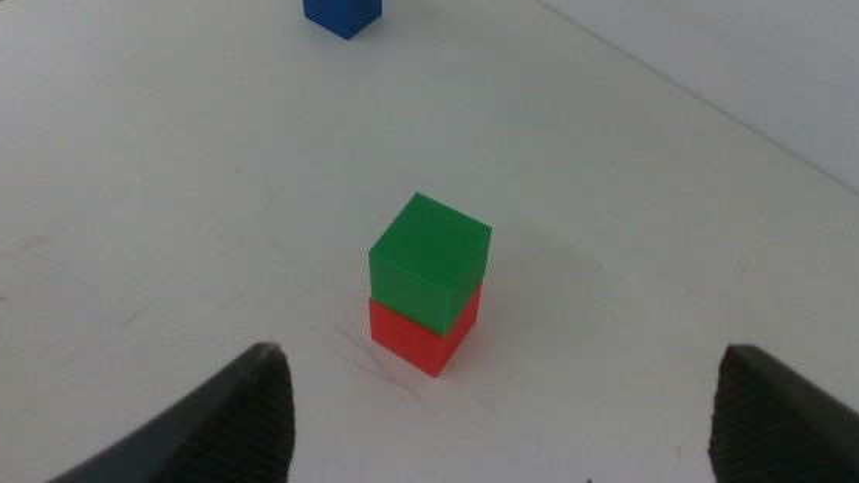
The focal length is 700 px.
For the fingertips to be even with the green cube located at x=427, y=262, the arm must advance 24.3 cm.
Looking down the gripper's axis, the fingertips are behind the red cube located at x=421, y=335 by 25.9 cm.
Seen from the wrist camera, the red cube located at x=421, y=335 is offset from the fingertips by 3.6 cm to the left.
